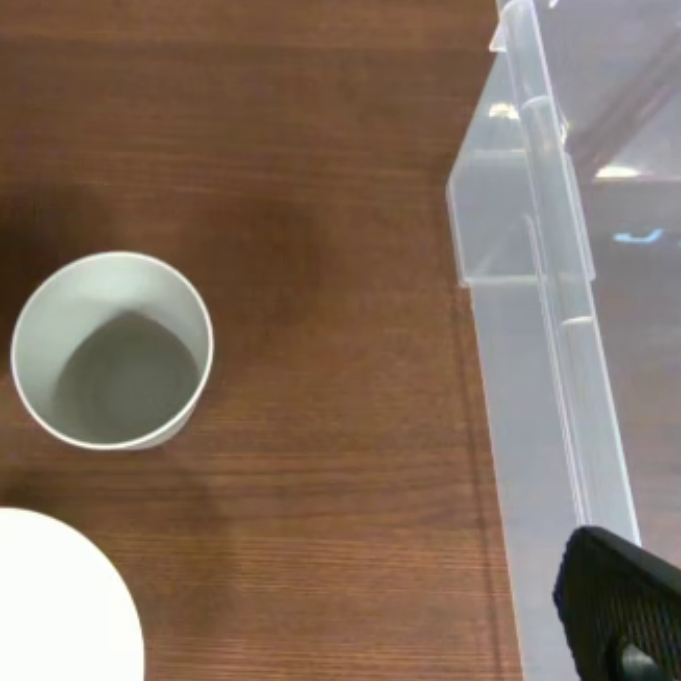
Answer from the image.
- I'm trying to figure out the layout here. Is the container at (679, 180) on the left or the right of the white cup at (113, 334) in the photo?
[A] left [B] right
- B
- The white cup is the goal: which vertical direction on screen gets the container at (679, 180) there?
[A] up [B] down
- B
